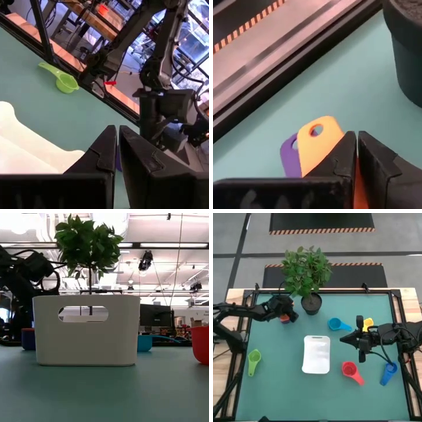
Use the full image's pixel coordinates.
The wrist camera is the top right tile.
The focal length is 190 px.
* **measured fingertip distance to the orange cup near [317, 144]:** 2.6 centimetres
